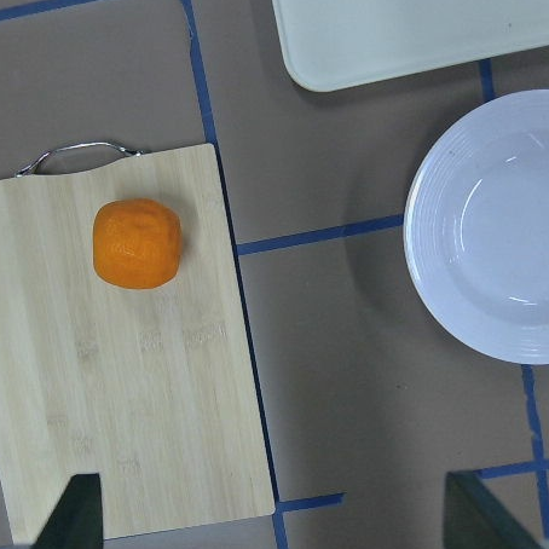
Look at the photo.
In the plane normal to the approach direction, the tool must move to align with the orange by 3.1 inches left and 2.7 inches up.
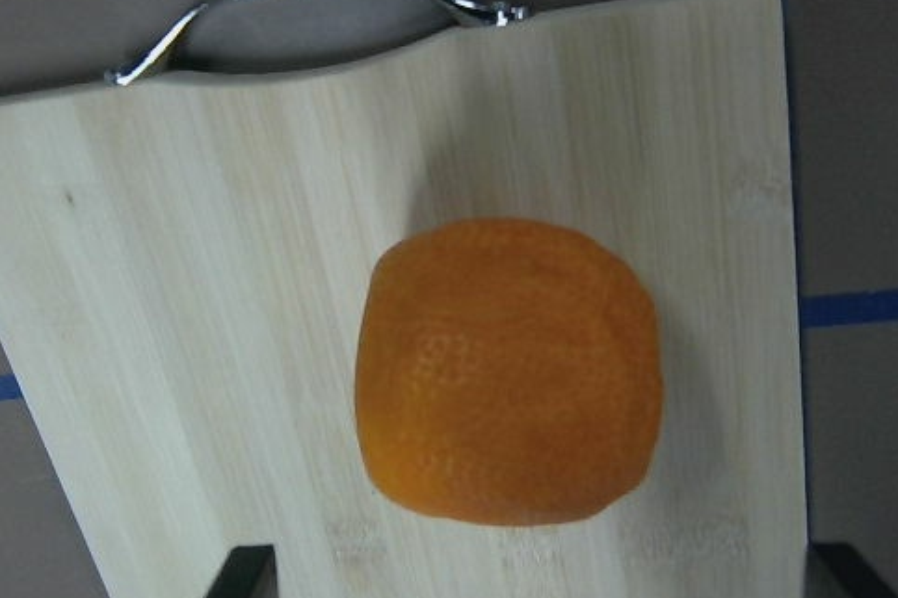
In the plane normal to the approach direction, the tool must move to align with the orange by 0.2 inches left and 1.2 inches up.
